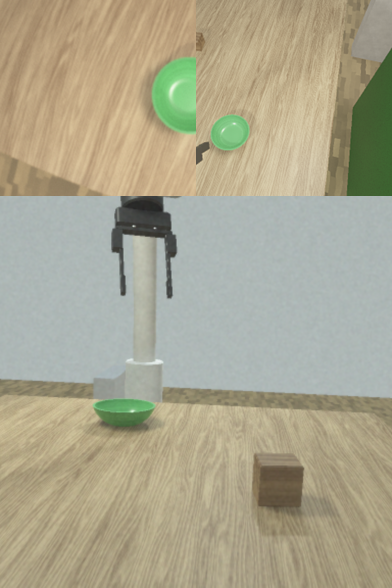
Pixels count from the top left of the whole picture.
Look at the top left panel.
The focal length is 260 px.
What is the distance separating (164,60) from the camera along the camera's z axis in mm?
318

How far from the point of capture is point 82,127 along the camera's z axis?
329 millimetres

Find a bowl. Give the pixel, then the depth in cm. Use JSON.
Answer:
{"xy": [190, 95], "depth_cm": 30.4}

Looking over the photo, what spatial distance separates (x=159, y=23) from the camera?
1.061 feet

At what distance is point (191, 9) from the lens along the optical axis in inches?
12.50

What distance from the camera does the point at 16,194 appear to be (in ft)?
3.904

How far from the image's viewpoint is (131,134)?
0.317m
